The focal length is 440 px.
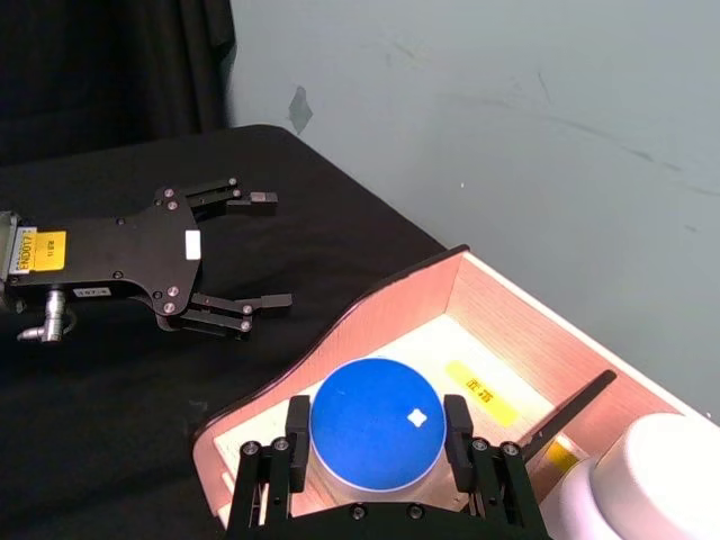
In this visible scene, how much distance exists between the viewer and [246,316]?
10.03 inches

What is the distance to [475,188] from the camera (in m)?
0.465

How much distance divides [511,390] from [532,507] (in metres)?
0.157

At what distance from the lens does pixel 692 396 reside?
1.162 feet

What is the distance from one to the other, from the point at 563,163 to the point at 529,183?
0.039 m

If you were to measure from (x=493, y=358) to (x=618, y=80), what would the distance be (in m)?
0.224

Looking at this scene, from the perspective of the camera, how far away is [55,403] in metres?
0.324

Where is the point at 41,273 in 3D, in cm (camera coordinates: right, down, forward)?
(-16.8, 0.2, 23.4)

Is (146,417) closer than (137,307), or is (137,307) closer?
(146,417)

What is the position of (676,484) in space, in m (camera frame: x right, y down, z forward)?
(0.085, 0.057, 0.117)

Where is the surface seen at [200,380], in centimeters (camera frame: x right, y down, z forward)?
(-12.3, 8.7, 34.9)

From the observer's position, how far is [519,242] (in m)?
0.443

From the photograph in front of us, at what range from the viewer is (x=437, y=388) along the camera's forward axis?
26.3 centimetres

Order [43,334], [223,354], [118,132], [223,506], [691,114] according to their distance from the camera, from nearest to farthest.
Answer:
[43,334] < [223,506] < [691,114] < [223,354] < [118,132]

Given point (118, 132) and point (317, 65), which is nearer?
point (317, 65)

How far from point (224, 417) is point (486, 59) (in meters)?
0.371

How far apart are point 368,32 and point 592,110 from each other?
286 mm

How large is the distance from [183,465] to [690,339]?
0.386 m

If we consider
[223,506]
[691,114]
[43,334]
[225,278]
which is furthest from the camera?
[225,278]

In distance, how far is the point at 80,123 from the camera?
764mm

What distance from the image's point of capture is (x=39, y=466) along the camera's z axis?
0.947 feet

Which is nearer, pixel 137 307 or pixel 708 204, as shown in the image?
pixel 708 204

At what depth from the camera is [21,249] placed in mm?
236
